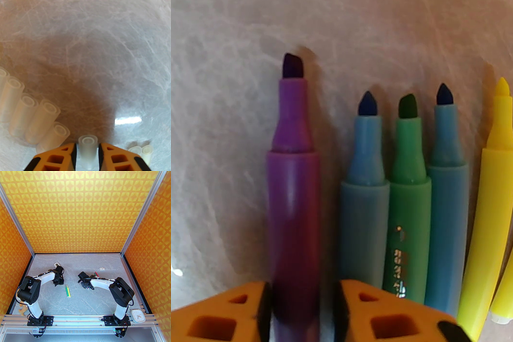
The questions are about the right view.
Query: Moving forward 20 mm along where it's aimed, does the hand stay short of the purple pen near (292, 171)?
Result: No.
